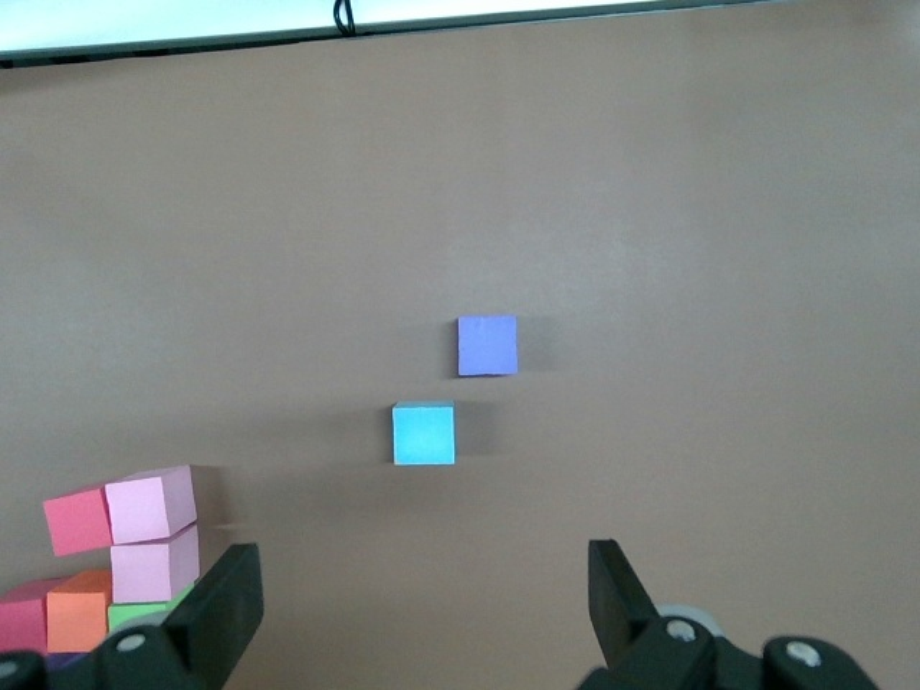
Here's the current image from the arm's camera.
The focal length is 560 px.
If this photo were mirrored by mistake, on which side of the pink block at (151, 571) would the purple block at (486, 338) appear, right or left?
left

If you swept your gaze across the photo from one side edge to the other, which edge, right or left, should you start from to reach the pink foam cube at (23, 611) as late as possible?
right

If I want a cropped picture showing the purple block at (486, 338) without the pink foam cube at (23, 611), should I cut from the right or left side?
left

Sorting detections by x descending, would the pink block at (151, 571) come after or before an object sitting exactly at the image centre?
after

